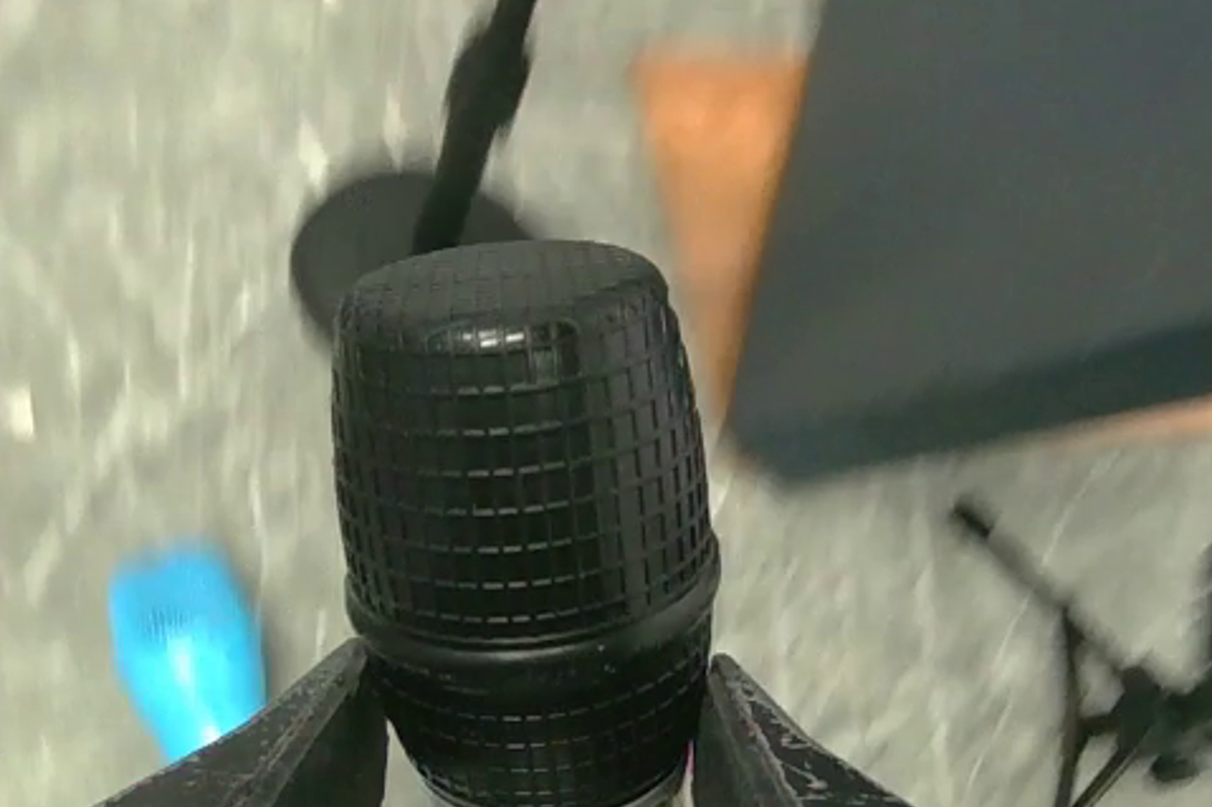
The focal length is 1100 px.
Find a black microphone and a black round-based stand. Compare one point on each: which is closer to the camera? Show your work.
Black microphone: at (517, 413), depth ≈ 10.9 cm
Black round-based stand: at (360, 228), depth ≈ 44.9 cm
Comparison: 10.9 < 44.9
Answer: black microphone
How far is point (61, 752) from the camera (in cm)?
37.4
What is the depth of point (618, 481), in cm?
11.4
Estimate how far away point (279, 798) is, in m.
0.091
